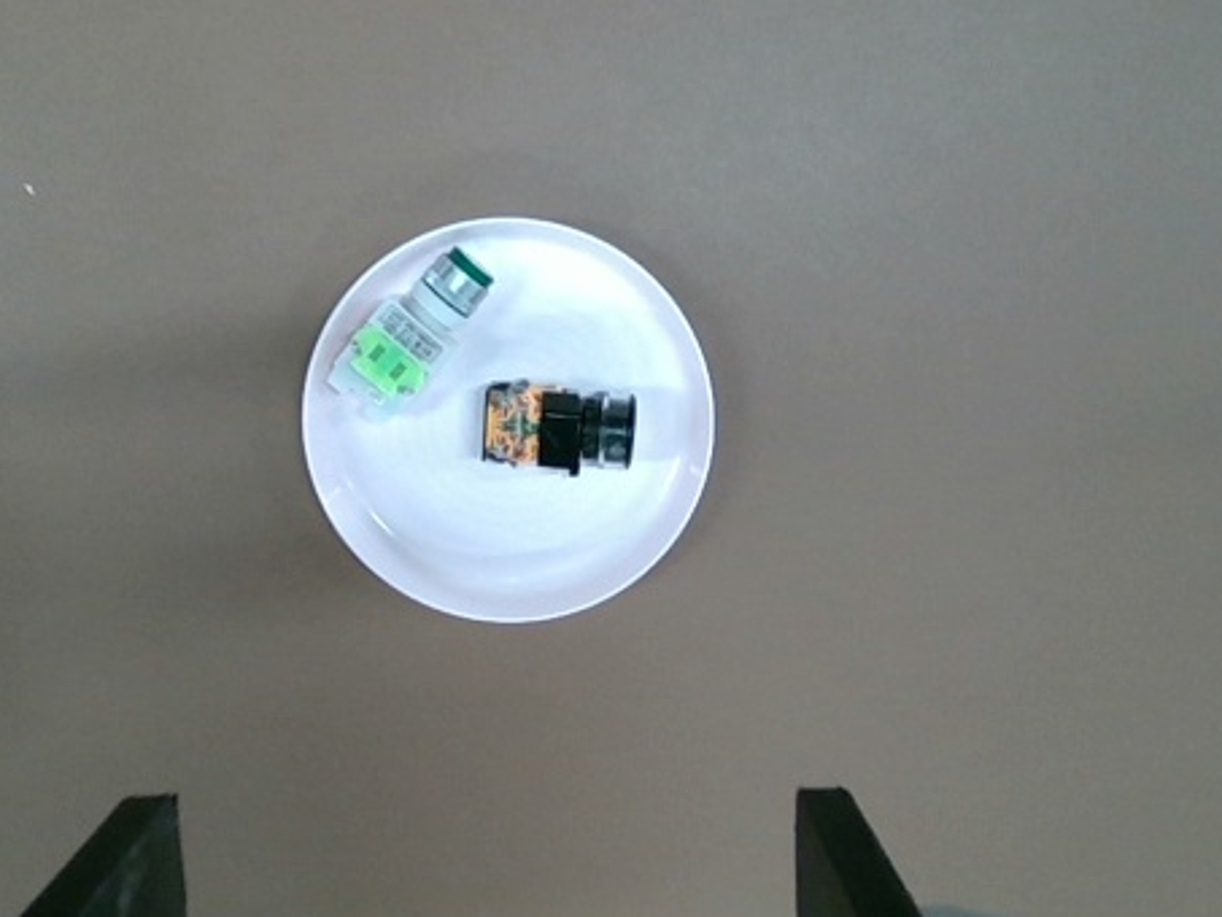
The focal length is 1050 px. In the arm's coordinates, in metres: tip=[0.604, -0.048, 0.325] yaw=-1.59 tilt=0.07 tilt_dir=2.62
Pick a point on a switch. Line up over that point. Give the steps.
Switch: at (557, 427)
Spot straight below the gripper: (546, 448)
Offset right in the picture ≈ 0.005 m
Offset up in the picture ≈ 0.009 m
Picture right, in the arm's axes = (cos(yaw), sin(yaw)) = (cos(-1.59), sin(-1.59)) = (-0.019, -1.000)
Picture up, in the arm's axes = (-sin(yaw), cos(yaw)) = (1.000, -0.019)
Move = offset right * picture right + offset up * picture up = 0.005 * (-0.019, -1.000) + 0.009 * (1.000, -0.019) = (0.009, -0.005) m
New position = tip + move = (0.604, -0.048) + (0.009, -0.005) = (0.613, -0.053) m
Distance to move = sqrt(0.009^2 + (-0.005)^2) = 0.010 m
Already lined up (within 0.02 m)? 0.010 < 0.02, so yes
